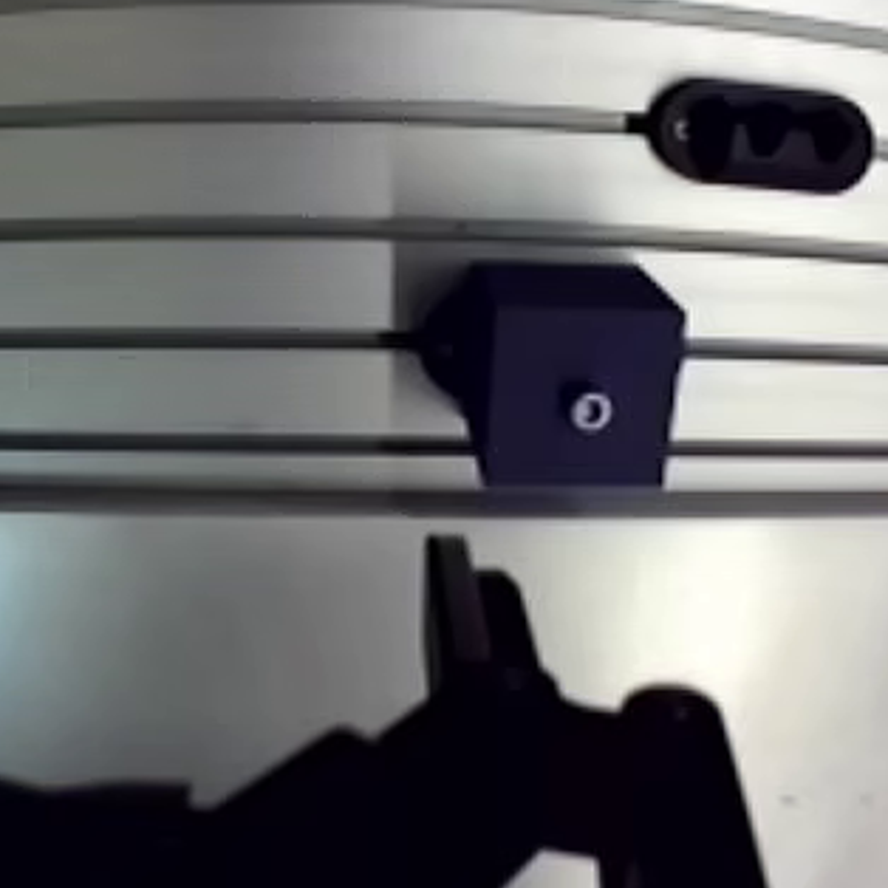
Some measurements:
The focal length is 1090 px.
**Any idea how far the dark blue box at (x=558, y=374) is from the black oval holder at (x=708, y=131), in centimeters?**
approx 12.7 centimeters

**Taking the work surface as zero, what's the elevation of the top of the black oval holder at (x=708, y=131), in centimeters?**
Its top is 3.9 centimeters up.

